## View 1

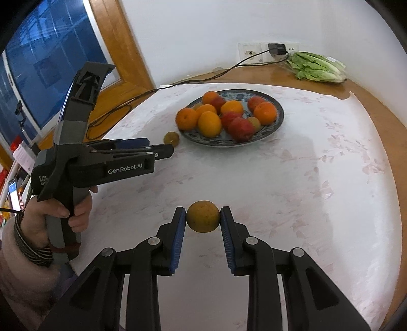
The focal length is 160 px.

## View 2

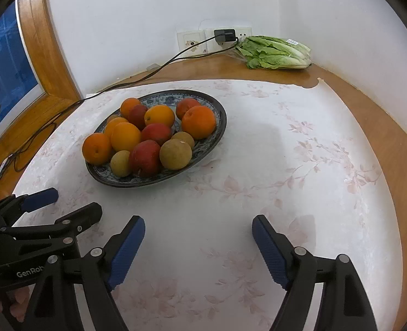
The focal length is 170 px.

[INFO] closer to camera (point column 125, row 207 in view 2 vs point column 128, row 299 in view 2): point column 128, row 299 in view 2
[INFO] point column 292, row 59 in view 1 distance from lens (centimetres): 33.9
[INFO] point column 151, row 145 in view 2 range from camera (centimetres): 13.8
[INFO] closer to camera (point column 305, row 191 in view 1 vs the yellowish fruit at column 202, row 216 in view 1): yellowish fruit at column 202, row 216 in view 1
